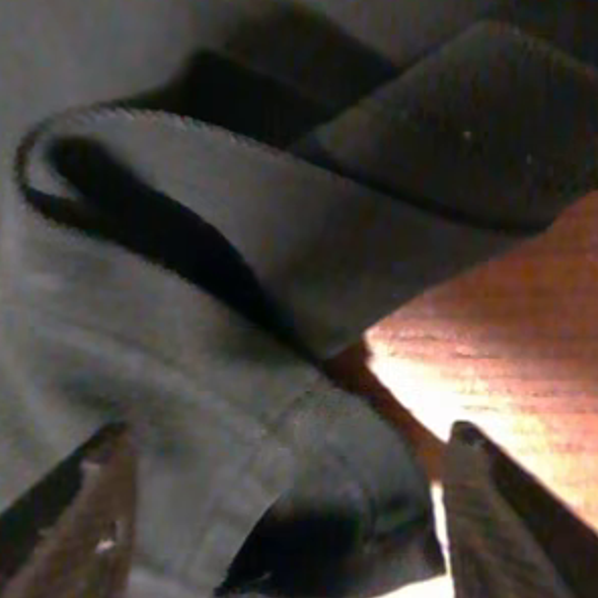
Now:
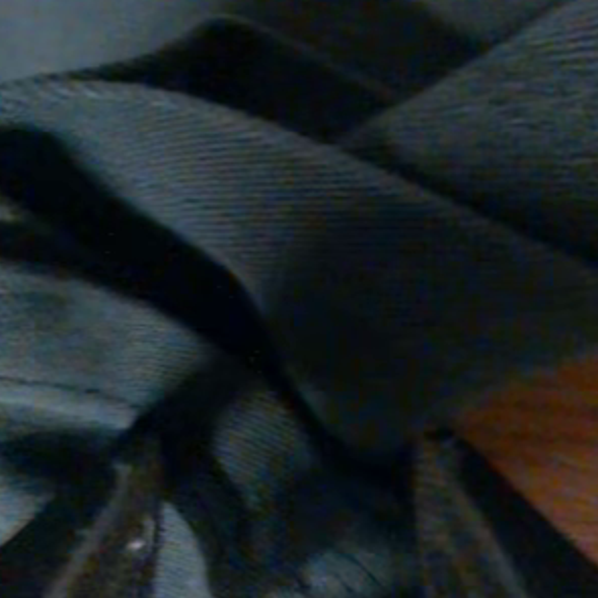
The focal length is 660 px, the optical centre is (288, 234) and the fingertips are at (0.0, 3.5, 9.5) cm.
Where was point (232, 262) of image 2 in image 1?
[223, 229]
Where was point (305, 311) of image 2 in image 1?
[273, 261]
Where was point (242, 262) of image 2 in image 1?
[229, 229]
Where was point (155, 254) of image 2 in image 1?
[171, 225]
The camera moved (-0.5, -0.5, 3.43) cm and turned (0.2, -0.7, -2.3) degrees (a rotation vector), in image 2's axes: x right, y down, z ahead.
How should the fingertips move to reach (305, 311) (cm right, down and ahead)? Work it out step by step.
Same point in image 1: (273, 261)
Lens distortion: small
With the camera's turn undone = (273, 261) rotated by (-0.2, 0.7, 2.3) degrees = (280, 263)
Parallax in y = 263 - 311 = -48 px
Pixels from centre = 263 - 234 = 29 px
Depth = (focal length × move down - pixels from centre × move ahead) / parallax = (660 × (-0.5) - 29 × 3.43) / (-48) = (-330 - 99.47) / (-48) = -429.47 / (-48) = 8.9 cm
Right of the camera = (x - centre x) × depth / focal length = (305 - 288) × 8.9 / 660 = 0.2 cm
Down from the camera = (y - centre y) × depth / focal length = (311 - 234) × 8.9 / 660 = 1.0 cm
From the fingertips = (right, down, depth) - fingertips = (0.2, 1.0, 8.9) - (0.0, 3.5, 9.5) = (0.2, -2.5, -0.6) cm
If I closed now, would that point be between the fingertips? no
